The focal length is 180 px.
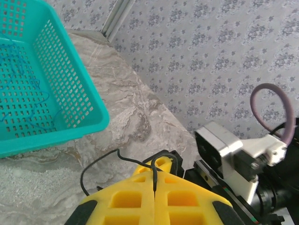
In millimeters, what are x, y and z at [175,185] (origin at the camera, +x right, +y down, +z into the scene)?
(9, 30, 75)

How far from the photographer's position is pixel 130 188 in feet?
0.239

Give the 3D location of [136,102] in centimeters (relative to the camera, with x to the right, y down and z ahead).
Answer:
(-4.7, -3.2, 57.6)

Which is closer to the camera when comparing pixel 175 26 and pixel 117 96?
pixel 117 96

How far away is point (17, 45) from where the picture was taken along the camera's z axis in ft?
1.369

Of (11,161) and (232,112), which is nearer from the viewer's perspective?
(11,161)

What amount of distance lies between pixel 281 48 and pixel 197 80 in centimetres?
26.6

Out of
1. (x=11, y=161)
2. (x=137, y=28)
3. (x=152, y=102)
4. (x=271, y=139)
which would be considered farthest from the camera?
(x=137, y=28)

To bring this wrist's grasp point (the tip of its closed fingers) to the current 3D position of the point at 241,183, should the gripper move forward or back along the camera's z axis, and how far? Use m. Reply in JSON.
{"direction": "forward", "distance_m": 0.079}

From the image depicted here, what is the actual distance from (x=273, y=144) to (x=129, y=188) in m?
0.139

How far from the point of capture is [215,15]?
1.899 feet

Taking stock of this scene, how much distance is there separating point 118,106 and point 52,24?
0.246m

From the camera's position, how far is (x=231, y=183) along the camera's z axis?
0.183 meters

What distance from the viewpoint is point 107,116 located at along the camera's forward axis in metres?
0.317

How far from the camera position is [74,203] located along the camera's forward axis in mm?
300

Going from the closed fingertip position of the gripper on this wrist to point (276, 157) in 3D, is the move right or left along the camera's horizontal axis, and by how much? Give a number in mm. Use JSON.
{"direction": "right", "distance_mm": 104}

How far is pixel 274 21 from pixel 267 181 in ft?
1.671

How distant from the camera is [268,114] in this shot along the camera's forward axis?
1.953ft

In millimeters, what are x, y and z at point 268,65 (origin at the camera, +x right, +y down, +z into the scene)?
(357, -144, 554)

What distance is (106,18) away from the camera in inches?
28.27

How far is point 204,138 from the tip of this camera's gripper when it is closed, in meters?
0.092

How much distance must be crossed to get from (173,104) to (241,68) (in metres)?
0.276

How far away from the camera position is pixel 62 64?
14.77 inches

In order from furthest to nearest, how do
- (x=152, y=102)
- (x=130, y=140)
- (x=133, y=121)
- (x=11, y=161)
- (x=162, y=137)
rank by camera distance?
(x=152, y=102)
(x=162, y=137)
(x=133, y=121)
(x=130, y=140)
(x=11, y=161)

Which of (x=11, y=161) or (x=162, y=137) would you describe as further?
(x=162, y=137)

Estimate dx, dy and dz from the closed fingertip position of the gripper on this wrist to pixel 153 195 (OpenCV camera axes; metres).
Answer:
(-0.001, -0.005, -0.026)

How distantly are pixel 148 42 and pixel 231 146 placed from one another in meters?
0.639
